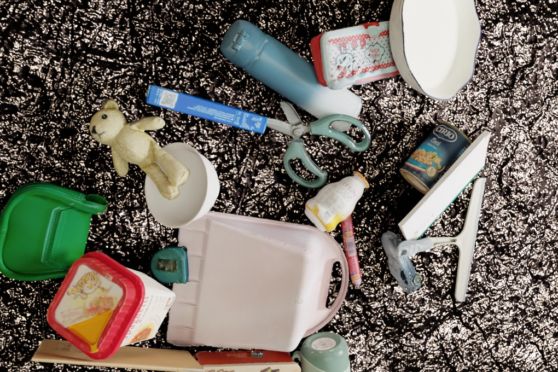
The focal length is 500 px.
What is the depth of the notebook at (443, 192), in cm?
85.9
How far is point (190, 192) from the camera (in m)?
0.685
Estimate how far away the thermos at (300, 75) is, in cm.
74.0
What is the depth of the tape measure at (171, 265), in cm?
75.0
